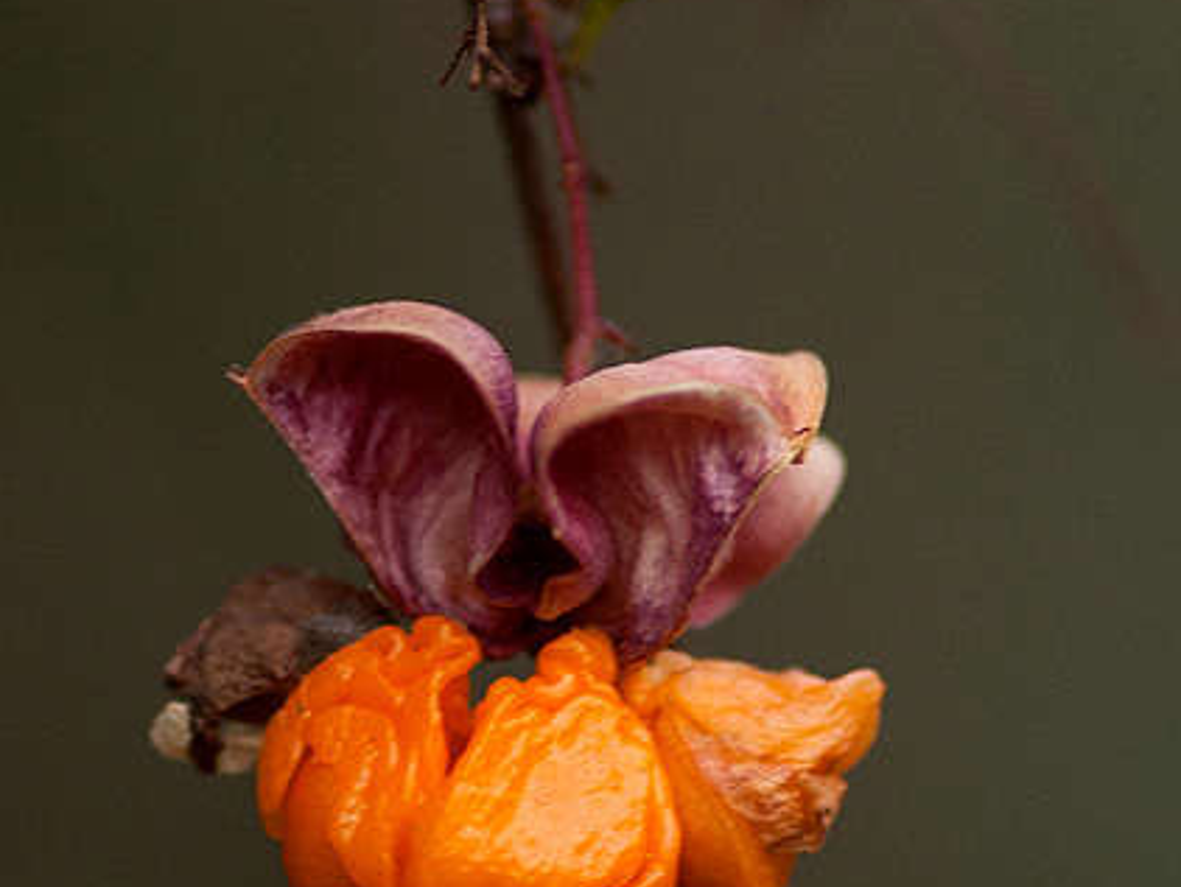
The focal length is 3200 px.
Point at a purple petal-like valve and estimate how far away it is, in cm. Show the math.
Location: (547, 468)
Endpoints: (244, 390), (824, 510)
Apparent size = √((824 - 244)² + (510 - 390)²) = 592 px
Real size ≈ 1.3 cm
Depth = focal length · real size / apparent size = 3200 · 1.3 / 592 = 7.0 cm
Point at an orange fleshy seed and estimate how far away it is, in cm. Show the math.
Location: (547, 798)
Endpoints: (267, 818), (868, 745)
Apparent size = √((868 - 267)² + (818 - 745)²) = 605 px
Real size ≈ 1.3 cm
Depth = focal length · real size / apparent size = 3200 · 1.3 / 605 = 6.9 cm
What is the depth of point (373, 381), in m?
0.07
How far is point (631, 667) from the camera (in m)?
0.07
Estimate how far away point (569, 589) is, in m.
0.07
